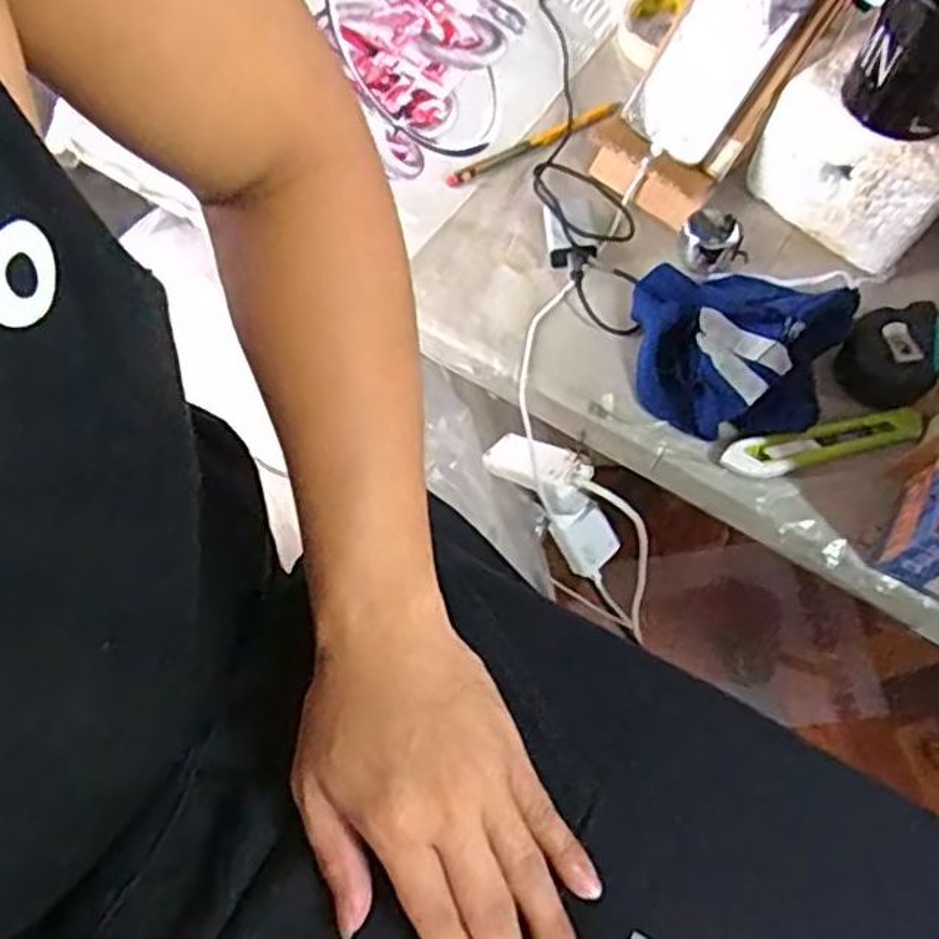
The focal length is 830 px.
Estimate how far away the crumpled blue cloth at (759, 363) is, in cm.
61.0
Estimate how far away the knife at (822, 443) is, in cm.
59.6
